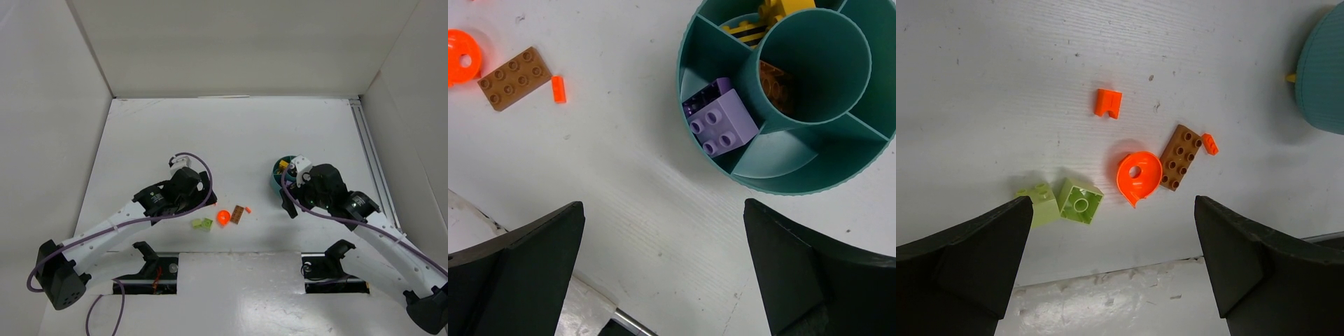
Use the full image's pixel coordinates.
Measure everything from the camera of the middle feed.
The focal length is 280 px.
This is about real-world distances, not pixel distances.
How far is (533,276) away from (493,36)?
0.267m

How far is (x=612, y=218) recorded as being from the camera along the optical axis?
0.278 m

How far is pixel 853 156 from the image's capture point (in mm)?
195

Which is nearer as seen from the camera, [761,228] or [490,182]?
[761,228]

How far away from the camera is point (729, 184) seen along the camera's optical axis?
0.273m

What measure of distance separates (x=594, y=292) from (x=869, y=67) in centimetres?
29.3

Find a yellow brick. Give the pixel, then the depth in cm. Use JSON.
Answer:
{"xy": [744, 27], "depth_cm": 20.3}

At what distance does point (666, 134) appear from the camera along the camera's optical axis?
0.884 ft

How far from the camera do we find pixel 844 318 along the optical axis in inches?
2.54

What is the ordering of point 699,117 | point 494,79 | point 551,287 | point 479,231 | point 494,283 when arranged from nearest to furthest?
point 494,283 → point 551,287 → point 699,117 → point 494,79 → point 479,231

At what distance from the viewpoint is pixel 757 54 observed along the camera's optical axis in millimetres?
147

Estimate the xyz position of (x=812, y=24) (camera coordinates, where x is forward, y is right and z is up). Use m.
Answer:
(0.157, 0.080, 0.083)

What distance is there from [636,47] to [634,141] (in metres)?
0.089

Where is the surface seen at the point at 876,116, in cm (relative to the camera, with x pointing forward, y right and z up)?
(19.2, 14.3, 3.8)

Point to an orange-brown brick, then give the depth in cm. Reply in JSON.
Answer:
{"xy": [777, 84], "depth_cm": 21.0}

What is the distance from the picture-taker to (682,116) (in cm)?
17.4

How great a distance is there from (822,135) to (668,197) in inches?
5.84

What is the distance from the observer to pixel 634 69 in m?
0.264

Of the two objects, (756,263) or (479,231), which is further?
(479,231)
